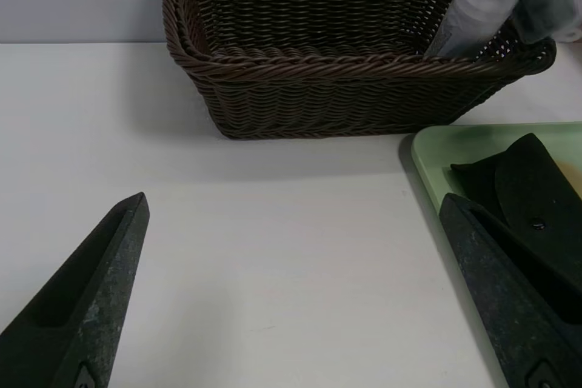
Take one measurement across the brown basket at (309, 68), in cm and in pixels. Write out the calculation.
True size ≈ 26.3 cm
Opposite edges: (183, 69), (545, 69)
Apparent size = 545 − 183 = 362 px
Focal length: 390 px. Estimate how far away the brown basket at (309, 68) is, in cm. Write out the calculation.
Depth = focal length × true size ÷ apparent size = 390 × 26.3 ÷ 362 = 28.3 cm
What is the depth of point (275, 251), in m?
0.294
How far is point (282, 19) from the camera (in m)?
0.407
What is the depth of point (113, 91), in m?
0.390
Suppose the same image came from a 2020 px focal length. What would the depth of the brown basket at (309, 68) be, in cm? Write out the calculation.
Depth = focal length × true size ÷ apparent size = 2020 × 26.3 ÷ 362 = 146.8 cm
